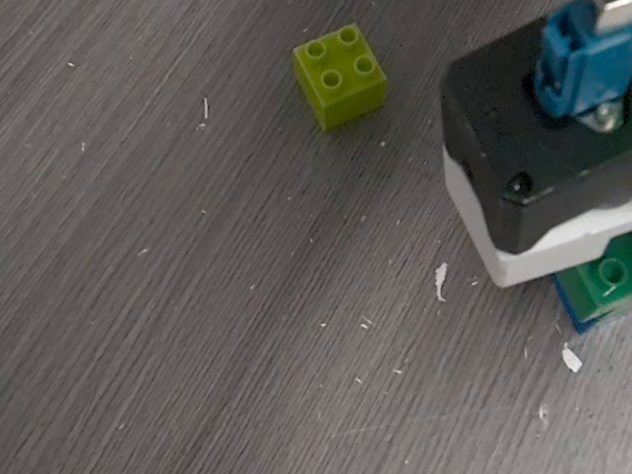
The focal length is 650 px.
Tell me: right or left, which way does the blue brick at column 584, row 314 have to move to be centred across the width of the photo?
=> Left.
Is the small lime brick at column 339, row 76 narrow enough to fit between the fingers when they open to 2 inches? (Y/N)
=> Y.
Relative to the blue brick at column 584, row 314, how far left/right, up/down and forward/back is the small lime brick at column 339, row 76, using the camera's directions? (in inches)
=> Left 3.3 inches, up 3.7 inches, forward 2.0 inches.
